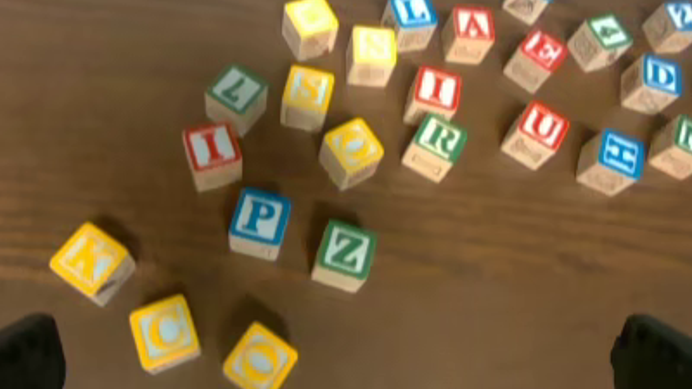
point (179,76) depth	38.7 centimeters
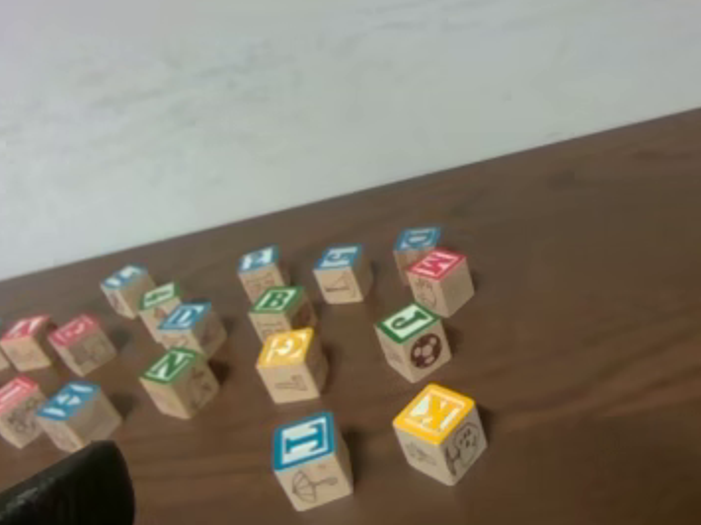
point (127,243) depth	68.8 centimeters
